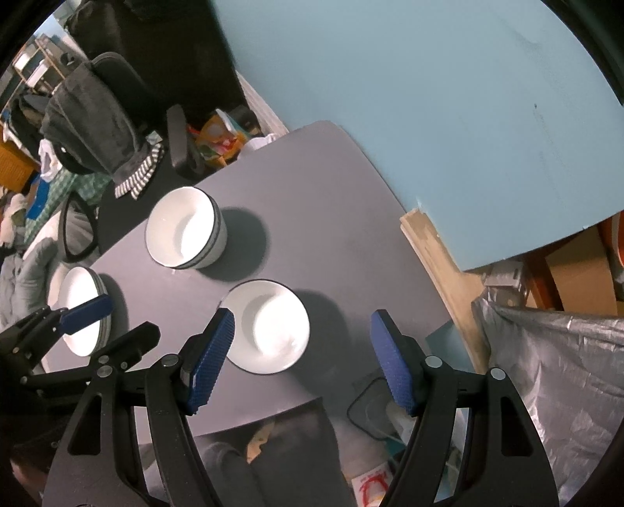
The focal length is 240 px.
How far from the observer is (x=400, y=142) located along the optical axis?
0.799 ft

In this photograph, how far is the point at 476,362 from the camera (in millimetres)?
220

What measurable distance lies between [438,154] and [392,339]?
0.197 metres

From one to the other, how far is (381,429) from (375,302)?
34.81 inches

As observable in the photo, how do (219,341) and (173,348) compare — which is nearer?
(219,341)

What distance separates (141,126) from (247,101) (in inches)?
21.92

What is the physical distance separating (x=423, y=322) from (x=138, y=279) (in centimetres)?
42.9

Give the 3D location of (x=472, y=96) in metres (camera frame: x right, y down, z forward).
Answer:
(0.126, -0.118, 0.116)

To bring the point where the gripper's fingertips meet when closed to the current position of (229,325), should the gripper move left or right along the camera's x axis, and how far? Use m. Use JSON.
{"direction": "left", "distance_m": 0.037}

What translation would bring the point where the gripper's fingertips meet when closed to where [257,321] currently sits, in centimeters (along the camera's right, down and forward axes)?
(-5.7, 4.5, 15.5)

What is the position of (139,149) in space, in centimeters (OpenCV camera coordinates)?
(-53.1, -34.1, 58.9)

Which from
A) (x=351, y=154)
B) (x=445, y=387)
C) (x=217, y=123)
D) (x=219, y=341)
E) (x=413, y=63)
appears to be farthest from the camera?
(x=217, y=123)

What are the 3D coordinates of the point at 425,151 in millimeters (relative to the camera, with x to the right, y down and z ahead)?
(128, -108, 212)

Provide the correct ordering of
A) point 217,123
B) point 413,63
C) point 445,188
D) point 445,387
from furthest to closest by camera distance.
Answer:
point 217,123 → point 445,188 → point 413,63 → point 445,387

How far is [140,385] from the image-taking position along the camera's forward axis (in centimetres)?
6.4

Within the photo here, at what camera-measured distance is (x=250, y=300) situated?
0.270 metres

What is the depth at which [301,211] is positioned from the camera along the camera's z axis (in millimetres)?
317

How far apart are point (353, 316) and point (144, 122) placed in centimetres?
80.9

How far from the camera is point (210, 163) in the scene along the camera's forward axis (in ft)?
2.679

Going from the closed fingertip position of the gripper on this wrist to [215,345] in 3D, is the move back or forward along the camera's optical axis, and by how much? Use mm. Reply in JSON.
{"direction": "back", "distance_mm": 40}

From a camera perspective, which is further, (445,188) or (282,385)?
(282,385)

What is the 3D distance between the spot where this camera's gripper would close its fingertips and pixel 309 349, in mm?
170

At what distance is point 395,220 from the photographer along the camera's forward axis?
0.995 feet

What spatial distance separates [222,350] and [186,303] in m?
0.250

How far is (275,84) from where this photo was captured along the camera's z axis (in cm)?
50.5

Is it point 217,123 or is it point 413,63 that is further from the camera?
point 217,123

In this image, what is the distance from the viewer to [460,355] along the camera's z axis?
296 millimetres
